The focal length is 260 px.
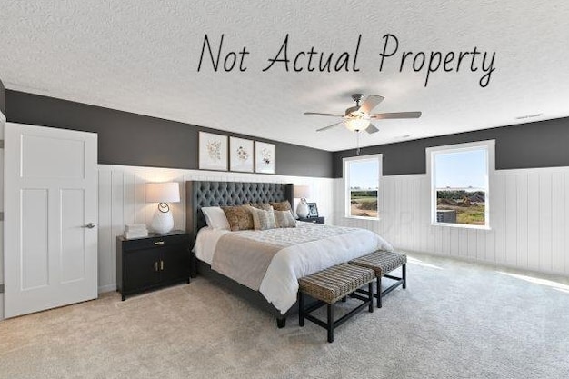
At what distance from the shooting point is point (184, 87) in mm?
2868

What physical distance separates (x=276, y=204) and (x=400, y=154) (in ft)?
10.2

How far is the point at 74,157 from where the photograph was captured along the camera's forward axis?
309 cm

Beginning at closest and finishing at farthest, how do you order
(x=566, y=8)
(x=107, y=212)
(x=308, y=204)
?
(x=566, y=8), (x=107, y=212), (x=308, y=204)

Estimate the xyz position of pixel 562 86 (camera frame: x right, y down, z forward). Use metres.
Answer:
(3.09, -1.14, 2.85)

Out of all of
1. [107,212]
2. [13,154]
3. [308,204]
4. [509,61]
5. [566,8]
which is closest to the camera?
[566,8]

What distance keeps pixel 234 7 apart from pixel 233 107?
75.7 inches

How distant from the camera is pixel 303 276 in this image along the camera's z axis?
8.77 feet

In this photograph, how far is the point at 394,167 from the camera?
19.6 feet

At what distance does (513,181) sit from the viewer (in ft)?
14.7

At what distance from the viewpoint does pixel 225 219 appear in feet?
13.6

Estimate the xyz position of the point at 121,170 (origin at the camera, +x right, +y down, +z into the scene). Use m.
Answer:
(-2.32, -0.27, 3.63)

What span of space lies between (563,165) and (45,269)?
7.33 metres

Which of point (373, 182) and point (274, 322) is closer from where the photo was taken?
point (274, 322)

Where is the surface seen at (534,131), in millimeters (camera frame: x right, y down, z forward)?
(4171, -975, 4288)

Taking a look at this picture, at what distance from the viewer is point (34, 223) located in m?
2.86

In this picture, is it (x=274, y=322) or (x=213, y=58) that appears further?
(x=274, y=322)

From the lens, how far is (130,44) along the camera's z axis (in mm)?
2028

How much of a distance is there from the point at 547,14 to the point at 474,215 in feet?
13.8

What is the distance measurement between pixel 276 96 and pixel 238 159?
212 cm

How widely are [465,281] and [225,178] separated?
4.23 meters

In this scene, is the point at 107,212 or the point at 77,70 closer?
the point at 77,70

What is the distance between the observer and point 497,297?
324cm
